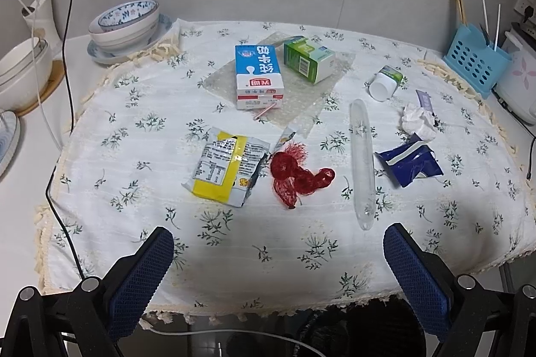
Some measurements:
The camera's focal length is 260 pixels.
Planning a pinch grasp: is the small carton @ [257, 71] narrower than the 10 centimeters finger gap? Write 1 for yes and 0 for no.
1
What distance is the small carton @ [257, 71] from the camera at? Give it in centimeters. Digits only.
36.5
